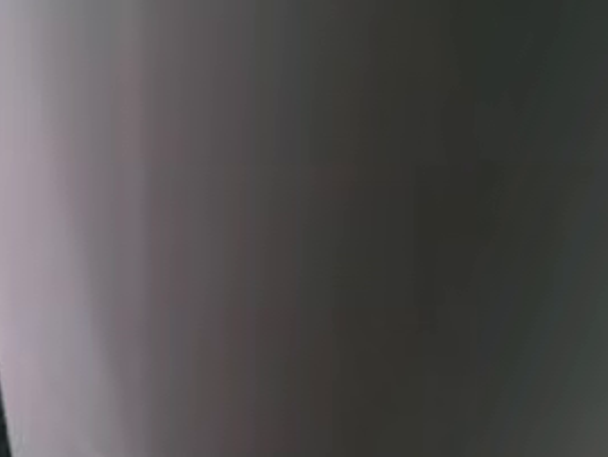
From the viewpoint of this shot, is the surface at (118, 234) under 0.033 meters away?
Nope
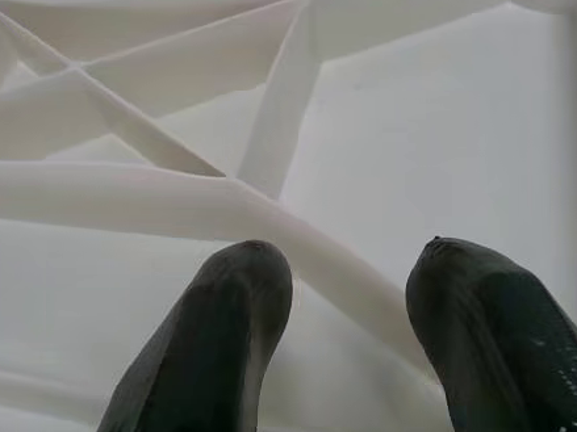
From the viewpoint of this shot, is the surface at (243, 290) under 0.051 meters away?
Nope
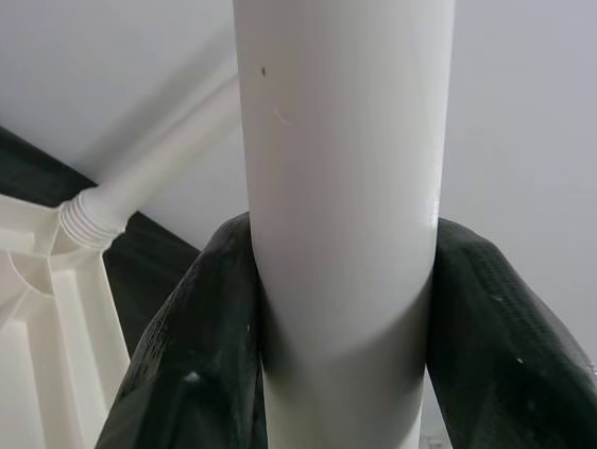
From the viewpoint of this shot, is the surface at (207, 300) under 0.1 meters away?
Yep
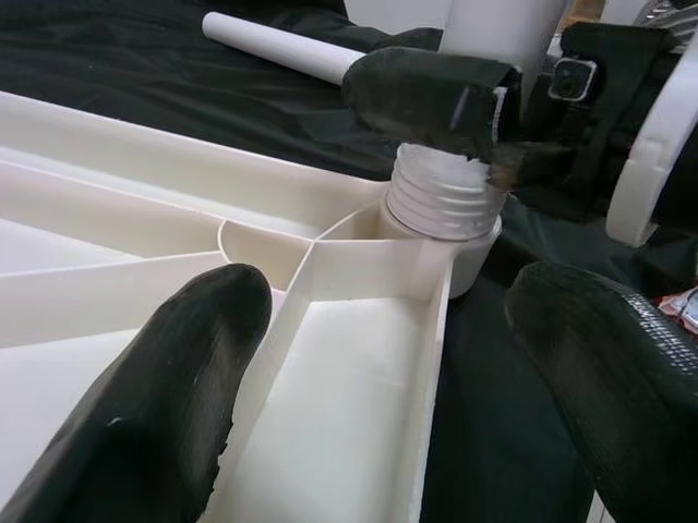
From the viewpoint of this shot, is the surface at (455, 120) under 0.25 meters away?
Yep
